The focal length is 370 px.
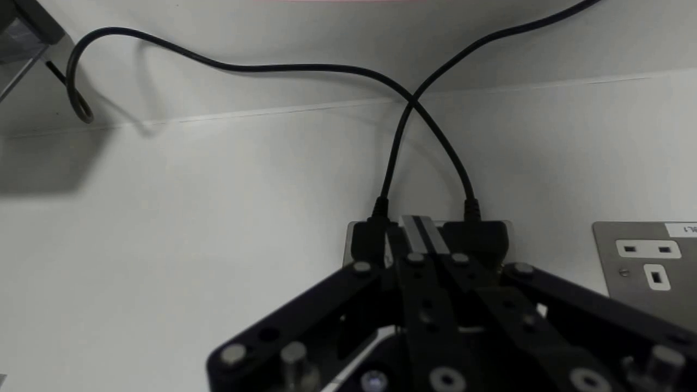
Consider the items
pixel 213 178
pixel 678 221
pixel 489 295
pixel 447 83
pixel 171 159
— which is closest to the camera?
pixel 489 295

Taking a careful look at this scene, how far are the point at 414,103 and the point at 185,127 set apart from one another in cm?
32.0

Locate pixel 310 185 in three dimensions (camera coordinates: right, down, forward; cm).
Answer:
(-3.5, -1.1, 40.1)

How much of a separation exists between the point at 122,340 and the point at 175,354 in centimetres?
6.3

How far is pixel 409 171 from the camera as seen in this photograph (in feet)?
1.239

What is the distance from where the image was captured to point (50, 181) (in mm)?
521

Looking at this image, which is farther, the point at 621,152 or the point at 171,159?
the point at 171,159

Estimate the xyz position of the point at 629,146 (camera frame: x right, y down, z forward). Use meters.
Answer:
(0.255, -0.044, 0.332)

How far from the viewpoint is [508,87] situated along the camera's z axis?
15.70 inches

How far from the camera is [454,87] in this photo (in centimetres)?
40.9

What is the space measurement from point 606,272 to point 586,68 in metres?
0.208

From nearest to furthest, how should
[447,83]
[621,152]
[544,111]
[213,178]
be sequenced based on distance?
[621,152], [544,111], [447,83], [213,178]

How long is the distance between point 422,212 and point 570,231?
12.0 centimetres

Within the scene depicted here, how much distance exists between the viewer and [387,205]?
34.6 cm

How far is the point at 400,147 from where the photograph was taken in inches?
15.66

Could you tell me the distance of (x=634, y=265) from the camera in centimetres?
27.9

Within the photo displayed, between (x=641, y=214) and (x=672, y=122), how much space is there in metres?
0.104

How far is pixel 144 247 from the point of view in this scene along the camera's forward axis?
41.0 centimetres

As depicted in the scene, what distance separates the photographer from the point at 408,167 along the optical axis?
1.248 feet

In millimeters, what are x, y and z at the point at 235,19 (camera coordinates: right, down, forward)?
(-108, -177, 376)

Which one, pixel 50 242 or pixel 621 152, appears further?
pixel 50 242

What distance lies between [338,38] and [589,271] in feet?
0.996
